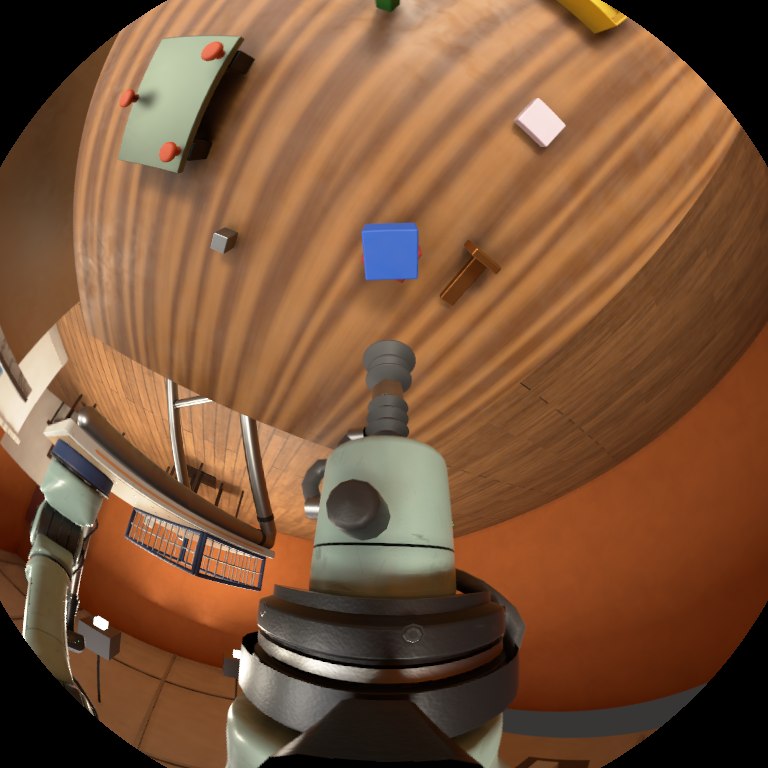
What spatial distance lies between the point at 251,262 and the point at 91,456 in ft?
1.424

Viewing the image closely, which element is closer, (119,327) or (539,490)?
(119,327)

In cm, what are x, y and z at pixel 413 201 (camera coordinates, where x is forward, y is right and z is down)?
(23.0, 3.1, -18.9)

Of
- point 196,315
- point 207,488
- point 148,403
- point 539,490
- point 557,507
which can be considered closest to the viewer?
point 196,315

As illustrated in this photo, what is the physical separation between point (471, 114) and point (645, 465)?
3849 millimetres

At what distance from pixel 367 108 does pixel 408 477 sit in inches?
11.93

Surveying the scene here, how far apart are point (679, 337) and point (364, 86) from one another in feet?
7.705

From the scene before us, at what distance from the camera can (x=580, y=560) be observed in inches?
87.40

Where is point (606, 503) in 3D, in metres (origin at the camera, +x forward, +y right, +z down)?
(2.308, 2.843, 1.527)

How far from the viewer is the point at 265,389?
0.439m

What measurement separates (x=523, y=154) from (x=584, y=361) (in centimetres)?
153.8

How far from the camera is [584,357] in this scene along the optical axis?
4.136ft

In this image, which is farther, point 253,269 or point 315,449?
point 315,449

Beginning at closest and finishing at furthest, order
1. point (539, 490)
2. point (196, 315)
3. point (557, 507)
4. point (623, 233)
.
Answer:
point (623, 233), point (196, 315), point (539, 490), point (557, 507)

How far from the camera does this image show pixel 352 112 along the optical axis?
159 millimetres

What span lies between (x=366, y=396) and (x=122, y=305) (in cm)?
49.3

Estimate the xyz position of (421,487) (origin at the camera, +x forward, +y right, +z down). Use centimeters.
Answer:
(6.3, 0.9, 2.6)

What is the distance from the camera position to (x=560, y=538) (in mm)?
2653

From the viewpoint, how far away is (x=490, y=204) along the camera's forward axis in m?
0.223

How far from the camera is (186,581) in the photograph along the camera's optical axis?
2.963 metres

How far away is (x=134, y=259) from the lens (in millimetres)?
245

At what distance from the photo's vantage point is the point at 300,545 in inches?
187.76

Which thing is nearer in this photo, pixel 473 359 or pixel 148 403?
pixel 473 359
